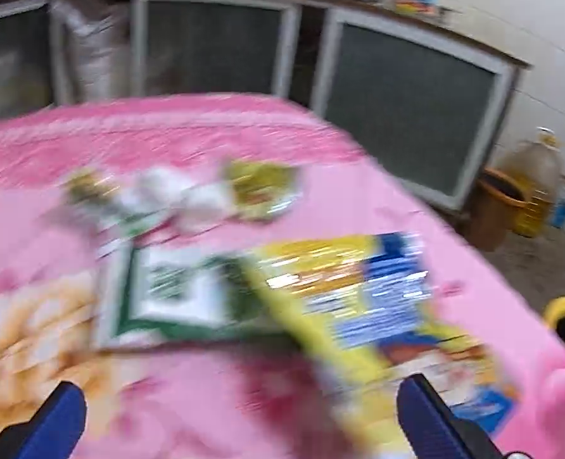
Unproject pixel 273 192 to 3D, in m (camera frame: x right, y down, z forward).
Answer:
(-0.008, -0.035, 0.364)

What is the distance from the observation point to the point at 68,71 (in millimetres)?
1429

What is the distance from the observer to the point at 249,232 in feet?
1.132

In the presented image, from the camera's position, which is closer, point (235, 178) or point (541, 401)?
point (541, 401)

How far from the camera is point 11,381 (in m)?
0.182

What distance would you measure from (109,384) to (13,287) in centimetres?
11.8

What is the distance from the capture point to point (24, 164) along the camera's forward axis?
0.379 m

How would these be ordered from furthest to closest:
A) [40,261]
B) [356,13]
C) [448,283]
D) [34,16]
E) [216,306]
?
1. [34,16]
2. [356,13]
3. [448,283]
4. [40,261]
5. [216,306]

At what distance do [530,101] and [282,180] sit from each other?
5.754 feet

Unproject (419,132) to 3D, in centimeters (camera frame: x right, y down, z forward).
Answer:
(46.8, -33.5, 124.5)

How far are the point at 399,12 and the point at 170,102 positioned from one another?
34.35 inches

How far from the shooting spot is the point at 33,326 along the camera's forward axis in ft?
0.716

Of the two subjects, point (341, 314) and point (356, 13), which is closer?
point (341, 314)

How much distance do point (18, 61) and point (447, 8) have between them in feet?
5.811

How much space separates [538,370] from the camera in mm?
271

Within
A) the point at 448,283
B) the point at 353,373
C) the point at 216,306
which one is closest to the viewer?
the point at 353,373

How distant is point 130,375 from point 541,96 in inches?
78.38

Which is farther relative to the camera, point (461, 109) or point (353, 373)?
point (461, 109)

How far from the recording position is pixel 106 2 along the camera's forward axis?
4.267 feet

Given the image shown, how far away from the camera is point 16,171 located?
364 millimetres

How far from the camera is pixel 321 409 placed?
8.53 inches

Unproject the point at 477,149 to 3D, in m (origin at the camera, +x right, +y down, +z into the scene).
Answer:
(0.670, -0.285, 1.201)

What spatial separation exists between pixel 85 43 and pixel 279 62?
2.575 feet
